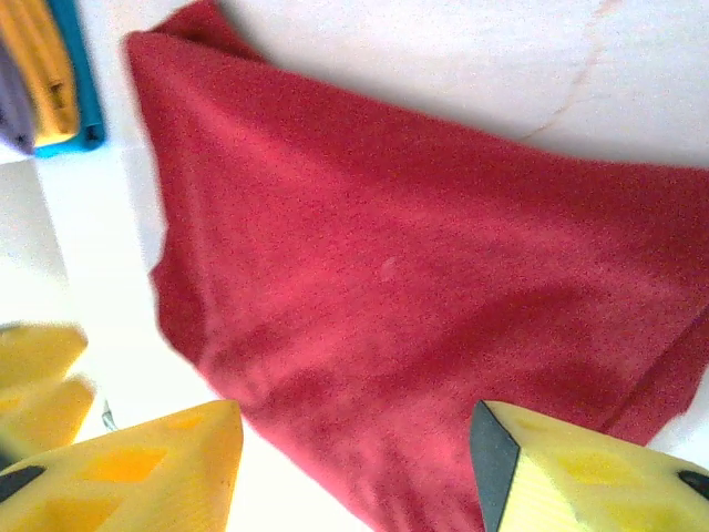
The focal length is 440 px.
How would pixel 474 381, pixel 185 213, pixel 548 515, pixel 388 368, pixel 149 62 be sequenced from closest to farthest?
pixel 548 515 → pixel 474 381 → pixel 388 368 → pixel 149 62 → pixel 185 213

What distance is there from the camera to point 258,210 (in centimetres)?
19.4

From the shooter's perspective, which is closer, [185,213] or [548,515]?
[548,515]

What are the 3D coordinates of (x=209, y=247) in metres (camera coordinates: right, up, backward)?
(-0.077, 0.010, -0.235)

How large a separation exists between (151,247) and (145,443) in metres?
0.32

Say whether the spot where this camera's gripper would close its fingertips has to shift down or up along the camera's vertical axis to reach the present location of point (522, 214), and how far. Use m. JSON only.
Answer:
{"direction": "up", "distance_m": 0.047}

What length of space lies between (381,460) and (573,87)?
0.15 m

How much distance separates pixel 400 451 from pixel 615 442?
0.12 metres

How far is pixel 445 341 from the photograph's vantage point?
14.8 centimetres

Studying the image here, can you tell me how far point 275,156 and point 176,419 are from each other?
0.382 feet

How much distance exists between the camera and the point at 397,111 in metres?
0.15

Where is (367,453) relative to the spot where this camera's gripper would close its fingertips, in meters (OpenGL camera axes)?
(0.005, -0.047, -0.093)

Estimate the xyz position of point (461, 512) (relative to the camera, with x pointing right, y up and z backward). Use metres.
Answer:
(0.042, -0.095, -0.166)

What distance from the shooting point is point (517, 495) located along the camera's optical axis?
2.74 inches

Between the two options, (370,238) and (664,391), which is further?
(370,238)

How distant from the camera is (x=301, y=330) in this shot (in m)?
0.20

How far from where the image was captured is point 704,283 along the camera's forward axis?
99mm

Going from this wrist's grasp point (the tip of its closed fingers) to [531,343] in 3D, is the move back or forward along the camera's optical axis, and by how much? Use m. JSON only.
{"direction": "forward", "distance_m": 0.035}

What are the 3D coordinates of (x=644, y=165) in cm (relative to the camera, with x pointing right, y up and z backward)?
(7.1, 2.5, -10.5)

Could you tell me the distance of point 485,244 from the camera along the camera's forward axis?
128mm

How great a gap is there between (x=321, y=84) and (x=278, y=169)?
0.118ft

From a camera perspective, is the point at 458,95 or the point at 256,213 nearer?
the point at 458,95

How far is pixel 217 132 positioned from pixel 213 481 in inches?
6.27

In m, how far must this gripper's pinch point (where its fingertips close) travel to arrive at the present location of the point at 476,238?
0.07

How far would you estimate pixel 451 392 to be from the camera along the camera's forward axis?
0.15 m

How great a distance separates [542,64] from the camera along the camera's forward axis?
0.412 ft

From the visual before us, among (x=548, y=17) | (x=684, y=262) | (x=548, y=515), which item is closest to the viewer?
(x=548, y=515)
